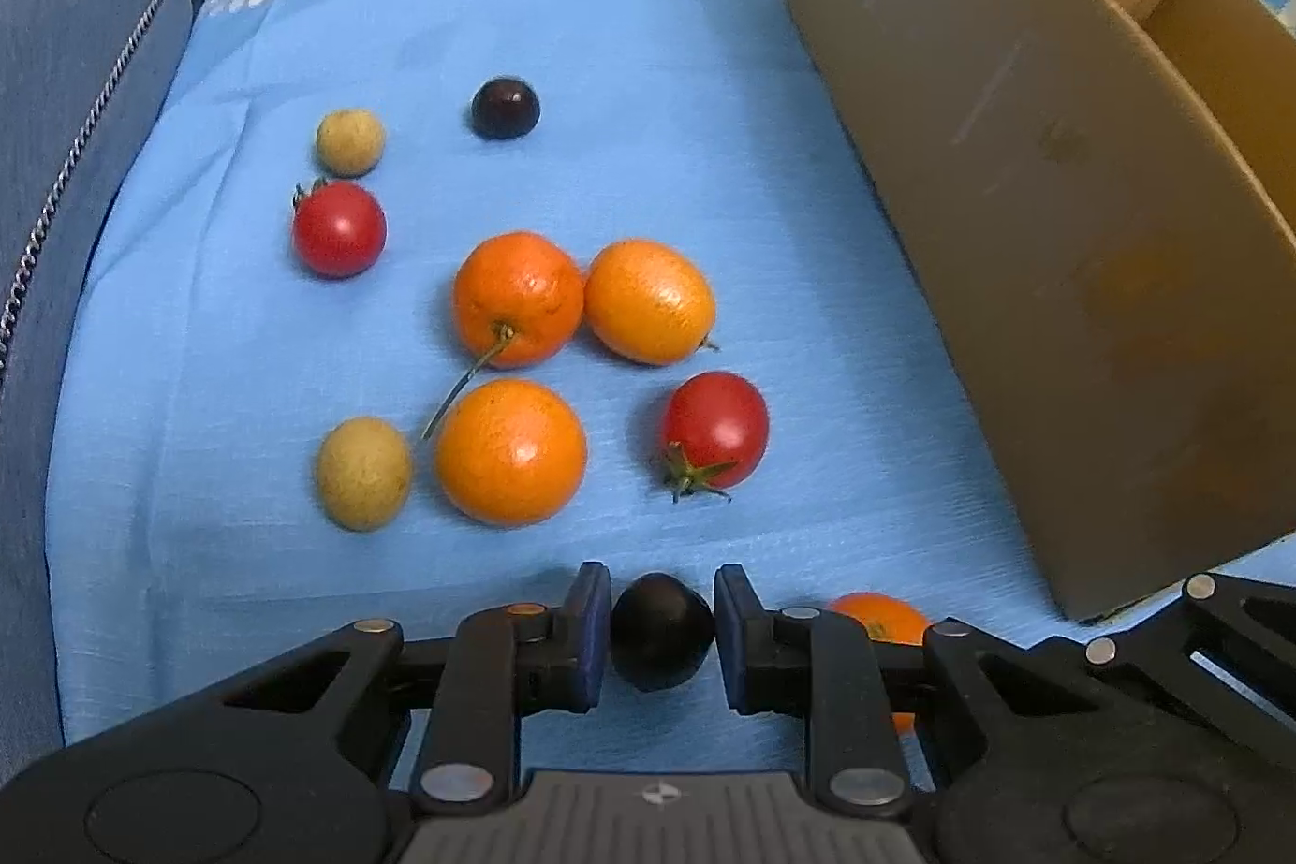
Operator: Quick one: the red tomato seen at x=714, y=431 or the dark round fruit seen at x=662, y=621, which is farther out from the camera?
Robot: I think the red tomato.
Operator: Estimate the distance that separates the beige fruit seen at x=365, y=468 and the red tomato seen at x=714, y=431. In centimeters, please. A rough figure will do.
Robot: Somewhere around 9 cm.
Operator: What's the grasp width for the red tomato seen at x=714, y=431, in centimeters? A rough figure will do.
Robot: 3 cm, roughly.
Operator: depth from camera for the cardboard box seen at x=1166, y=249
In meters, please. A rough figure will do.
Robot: 0.14 m, roughly.
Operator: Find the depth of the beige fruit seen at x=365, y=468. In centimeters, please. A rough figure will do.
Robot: 17 cm.
